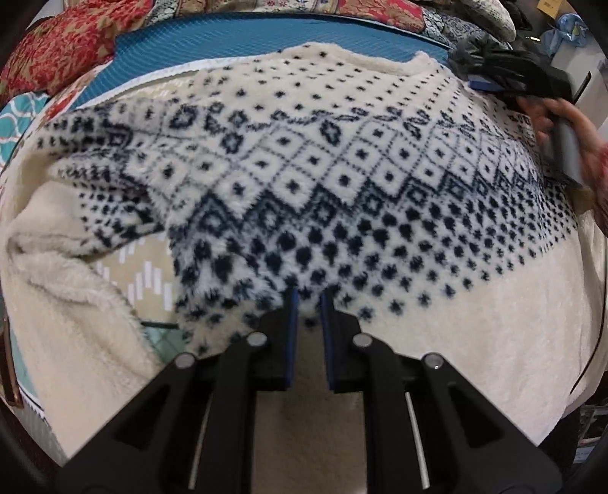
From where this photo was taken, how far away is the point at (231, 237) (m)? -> Around 0.105 metres.
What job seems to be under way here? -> Probably folding or laying out clothing
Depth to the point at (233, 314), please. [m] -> Around 0.102 metres.
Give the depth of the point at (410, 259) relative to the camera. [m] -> Around 0.117 metres.
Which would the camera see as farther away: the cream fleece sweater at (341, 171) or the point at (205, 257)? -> The cream fleece sweater at (341, 171).
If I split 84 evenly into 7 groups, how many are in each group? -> Each group has 12, because 7 times 12 is 84.
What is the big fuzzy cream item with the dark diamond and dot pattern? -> A fleecy patterned sweater
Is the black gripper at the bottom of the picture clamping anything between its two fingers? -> No, its two fingers are apart with nothing clamped between them.
